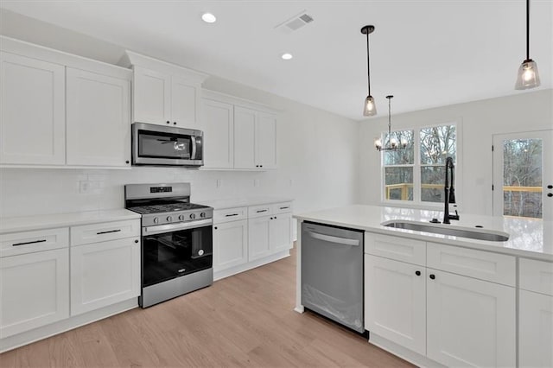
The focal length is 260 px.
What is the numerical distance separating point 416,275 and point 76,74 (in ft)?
10.5

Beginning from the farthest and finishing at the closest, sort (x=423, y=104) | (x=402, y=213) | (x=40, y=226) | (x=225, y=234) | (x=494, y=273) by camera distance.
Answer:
(x=423, y=104) > (x=225, y=234) > (x=402, y=213) > (x=40, y=226) > (x=494, y=273)

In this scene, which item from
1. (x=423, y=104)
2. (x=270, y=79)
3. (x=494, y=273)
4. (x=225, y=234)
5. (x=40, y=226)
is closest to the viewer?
(x=494, y=273)

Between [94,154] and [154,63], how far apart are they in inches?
43.4

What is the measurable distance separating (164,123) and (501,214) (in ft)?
19.0

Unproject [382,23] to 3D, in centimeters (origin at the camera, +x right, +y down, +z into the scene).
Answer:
(100, -152, 245)

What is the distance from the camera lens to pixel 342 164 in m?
6.27

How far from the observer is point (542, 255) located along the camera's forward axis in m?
1.27

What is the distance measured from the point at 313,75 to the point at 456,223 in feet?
8.80

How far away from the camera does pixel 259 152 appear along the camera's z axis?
12.8 feet

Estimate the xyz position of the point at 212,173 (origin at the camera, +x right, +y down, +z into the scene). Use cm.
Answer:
(-90, -15, 367)

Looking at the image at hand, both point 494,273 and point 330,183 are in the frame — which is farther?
point 330,183

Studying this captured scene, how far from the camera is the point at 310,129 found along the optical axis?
5.37m

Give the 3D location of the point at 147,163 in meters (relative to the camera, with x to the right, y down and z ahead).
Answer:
(-1.34, -0.21, 2.68)

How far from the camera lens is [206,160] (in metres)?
3.29

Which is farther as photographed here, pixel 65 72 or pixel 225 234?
pixel 225 234

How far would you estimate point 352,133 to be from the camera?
21.7 ft

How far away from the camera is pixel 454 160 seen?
17.4ft

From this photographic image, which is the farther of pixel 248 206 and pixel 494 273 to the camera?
pixel 248 206

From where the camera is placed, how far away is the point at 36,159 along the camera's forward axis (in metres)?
2.14

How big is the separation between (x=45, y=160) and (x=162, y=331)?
5.73 ft

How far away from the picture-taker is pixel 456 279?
155 cm

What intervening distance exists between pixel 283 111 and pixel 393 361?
3.63 m
